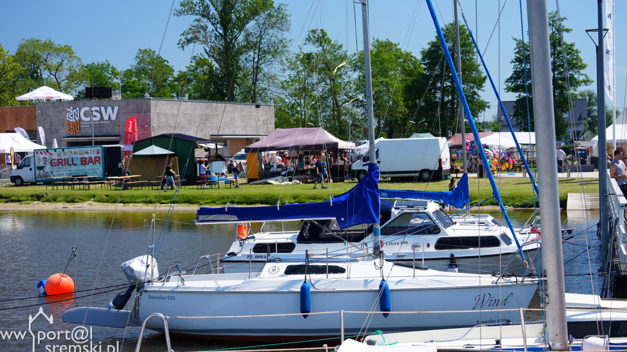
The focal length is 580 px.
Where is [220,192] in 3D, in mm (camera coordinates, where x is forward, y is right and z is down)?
(32338, -5225, 944)

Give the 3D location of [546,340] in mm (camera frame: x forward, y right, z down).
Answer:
(7174, 2900, 2049)

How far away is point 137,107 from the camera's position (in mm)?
47821

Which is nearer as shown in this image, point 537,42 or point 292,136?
point 537,42

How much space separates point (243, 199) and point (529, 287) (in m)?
20.8

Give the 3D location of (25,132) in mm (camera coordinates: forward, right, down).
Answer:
(55730, -27991, -4195)

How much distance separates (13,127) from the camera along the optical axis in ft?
193

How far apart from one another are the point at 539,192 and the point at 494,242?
9.14 meters

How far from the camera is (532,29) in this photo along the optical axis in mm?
6318

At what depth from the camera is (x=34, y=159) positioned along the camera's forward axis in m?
42.0

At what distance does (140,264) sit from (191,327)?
67.7 inches

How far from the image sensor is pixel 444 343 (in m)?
8.15

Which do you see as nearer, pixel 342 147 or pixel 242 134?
pixel 342 147

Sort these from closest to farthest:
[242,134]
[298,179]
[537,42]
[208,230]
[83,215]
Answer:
[537,42], [208,230], [83,215], [298,179], [242,134]

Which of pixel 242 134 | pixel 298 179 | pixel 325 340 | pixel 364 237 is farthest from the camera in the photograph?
pixel 242 134

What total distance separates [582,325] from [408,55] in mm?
61725

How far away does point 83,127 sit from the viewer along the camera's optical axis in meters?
49.4

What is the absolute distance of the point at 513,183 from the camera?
1265 inches

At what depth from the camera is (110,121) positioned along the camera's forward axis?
49.1m

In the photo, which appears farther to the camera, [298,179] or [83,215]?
[298,179]

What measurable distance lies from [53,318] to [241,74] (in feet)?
142

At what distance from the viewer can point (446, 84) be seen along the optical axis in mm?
56263

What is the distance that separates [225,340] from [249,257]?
2254 mm
